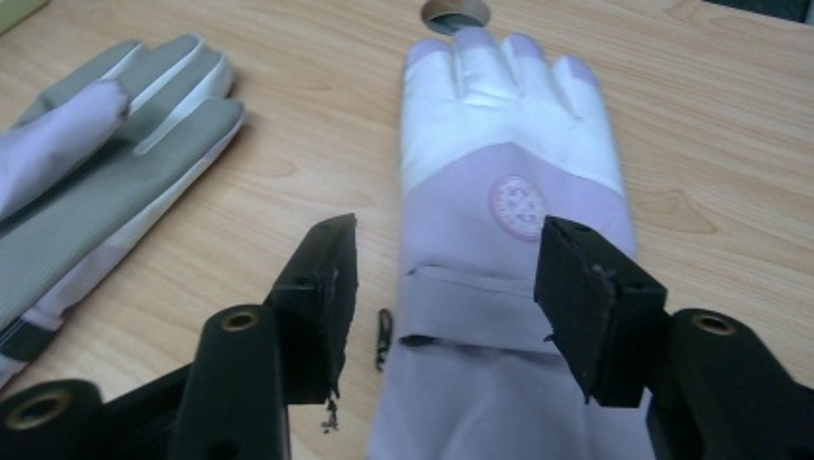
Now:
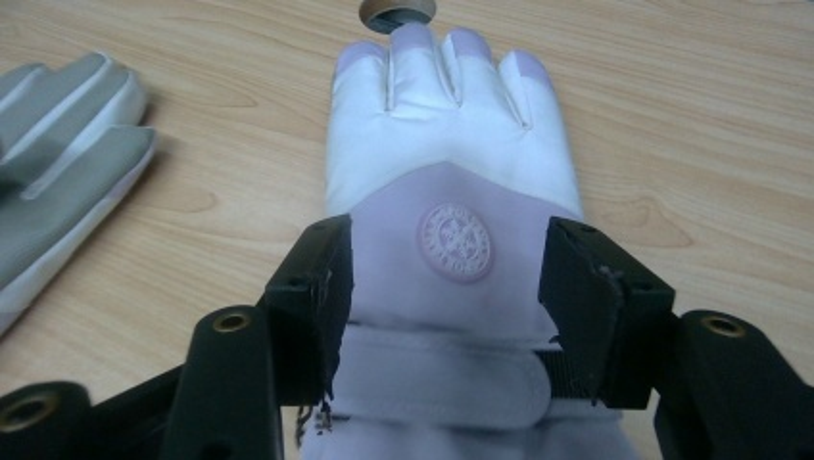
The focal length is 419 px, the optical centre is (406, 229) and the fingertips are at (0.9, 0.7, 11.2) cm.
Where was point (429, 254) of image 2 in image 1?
[499, 215]
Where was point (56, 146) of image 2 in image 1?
[161, 111]
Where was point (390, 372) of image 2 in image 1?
[466, 306]
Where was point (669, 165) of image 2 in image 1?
[697, 164]
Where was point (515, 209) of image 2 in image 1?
[569, 187]
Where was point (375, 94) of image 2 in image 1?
[447, 84]
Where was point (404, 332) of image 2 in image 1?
[477, 276]
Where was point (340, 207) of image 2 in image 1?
[416, 176]
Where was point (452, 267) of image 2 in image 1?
[517, 227]
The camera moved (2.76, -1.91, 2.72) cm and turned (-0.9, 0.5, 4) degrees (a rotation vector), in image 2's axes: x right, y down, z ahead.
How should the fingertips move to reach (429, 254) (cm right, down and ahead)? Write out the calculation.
In image 1: (499, 215)
Lens distortion: small
Without the rotation = (499, 215) rotated by (0.9, -0.5, -4) degrees = (494, 202)
Parallax in x = 494 - 429 = 65 px
Pixels from centre = 494 - 406 = 88 px
Depth = (focal length * move right - pixels from centre * move ahead) / parallax = (419 * 2.76 - 88 * 2.72) / 65 = (1156.44 - 239.36) / 65 = 917.08 / 65 = 14.1 cm
Right of the camera = (x - centre x) * depth / focal length = (429 - 406) * 14.1 / 419 = 0.8 cm
Down from the camera = (y - centre y) * depth / focal length = (254 - 229) * 14.1 / 419 = 0.8 cm
From the fingertips = (right, down, depth) - fingertips = (0.8, 0.8, 14.1) - (0.9, 0.7, 11.2) = (-0.1, 0.1, 2.9) cm
Would closing now pinch that exact spot? no
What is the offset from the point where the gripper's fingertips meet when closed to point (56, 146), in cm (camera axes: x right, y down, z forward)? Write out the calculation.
In image 1: (161, 111)
Lens distortion: small
Without the rotation = (161, 111) rotated by (0.9, -0.5, -4) degrees = (147, 121)
Parallax in x = 147 - 56 = 91 px
Pixels from centre = 147 - 406 = -259 px
Depth = (focal length * move right - pixels from centre * move ahead) / parallax = (419 * 2.76 - (-259) * 2.72) / 91 = (1156.44 - (-704.48)) / 91 = 1860.92 / 91 = 20.4 cm
Right of the camera ~ -17.2 cm
Down from the camera ~ -4.1 cm
From the fingertips = (right, down, depth) - fingertips = (-17.2, -4.1, 20.4) - (0.9, 0.7, 11.2) = (-18.1, -4.8, 9.2) cm
Would closing now pinch that exact spot? no
